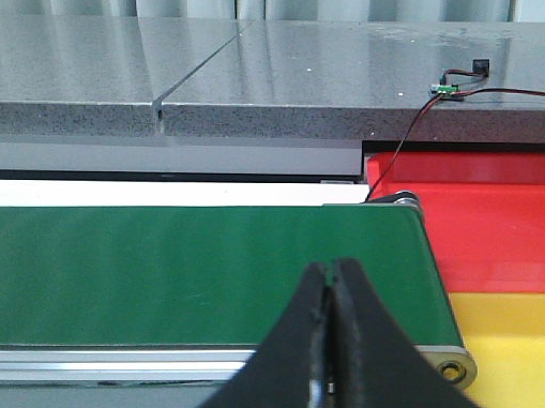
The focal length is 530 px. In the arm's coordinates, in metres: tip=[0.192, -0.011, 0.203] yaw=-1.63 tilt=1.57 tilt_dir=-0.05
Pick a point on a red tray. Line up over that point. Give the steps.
Red tray: at (519, 223)
Going straight down, the gripper lands: below the image
Error right in the image ≈ 0.173 m
Error up in the image ≈ 0.369 m
Image right, in the arm's axes = (cos(yaw), sin(yaw)) = (cos(-1.63), sin(-1.63)) = (-0.059, -0.998)
Image up, in the arm's axes = (-sin(yaw), cos(yaw)) = (0.998, -0.059)
Move = error right · image right + error up · image up = 0.173 · (-0.059, -0.998) + 0.369 · (0.998, -0.059) = (0.358, -0.194) m
New position = tip + move = (0.192, -0.011) + (0.358, -0.194) = (0.550, -0.205) m
Length of the move = √(0.358² + (-0.194)²) = 0.407 m
Lined up before moving (within 0.02 m)? 0.407 ≥ 0.02, so no
